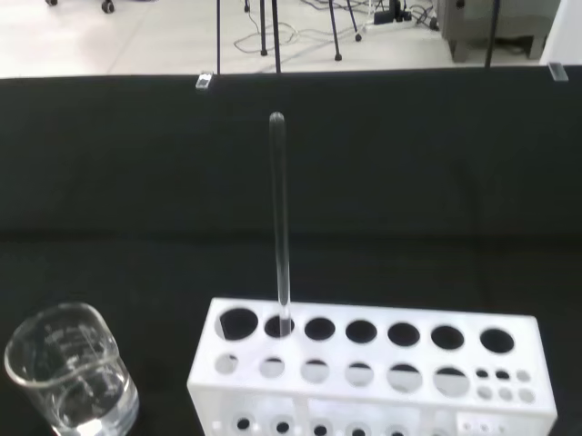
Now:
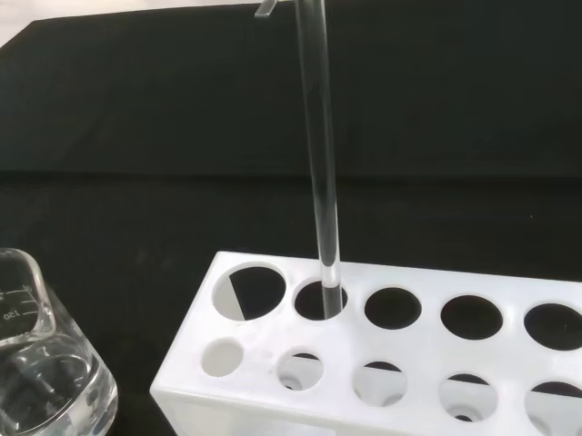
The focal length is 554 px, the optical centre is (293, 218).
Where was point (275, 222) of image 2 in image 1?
[232, 268]
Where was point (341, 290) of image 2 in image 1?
[290, 320]
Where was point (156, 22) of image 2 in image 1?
[110, 91]
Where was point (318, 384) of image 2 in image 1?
[282, 374]
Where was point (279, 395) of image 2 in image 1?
[262, 382]
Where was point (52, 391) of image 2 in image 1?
[92, 395]
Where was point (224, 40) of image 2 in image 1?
[172, 111]
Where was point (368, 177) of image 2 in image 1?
[295, 232]
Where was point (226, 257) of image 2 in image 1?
[219, 302]
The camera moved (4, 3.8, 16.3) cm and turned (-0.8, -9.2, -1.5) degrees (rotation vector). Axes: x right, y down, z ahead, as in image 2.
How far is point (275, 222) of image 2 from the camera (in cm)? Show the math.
Same point in image 1: (232, 268)
Lens distortion: small
Corrected for the turn = (232, 268) rotated by (0.8, 9.2, 1.5) degrees = (320, 260)
Disparity in x = 320 - 275 = 45 px
Pixels from centre = 320 - 293 = 27 px
Depth = (focal length * move right - pixels from centre * move ahead) / disparity = (554 * 4 - 27 * 16.3) / 45 = (2216 - 440.1) / 45 = 1775.9 / 45 = 39.5 cm
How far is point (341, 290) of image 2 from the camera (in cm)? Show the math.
Same point in image 1: (290, 320)
Lens distortion: small
Corrected for the turn = (290, 320) rotated by (0.8, 9.2, 1.5) degrees = (377, 314)
Disparity in x = 377 - 341 = 36 px
Pixels from centre = 377 - 293 = 84 px
Depth = (focal length * move right - pixels from centre * move ahead) / disparity = (554 * 4 - 84 * 16.3) / 36 = (2216 - 1369.2) / 36 = 846.8 / 36 = 23.5 cm
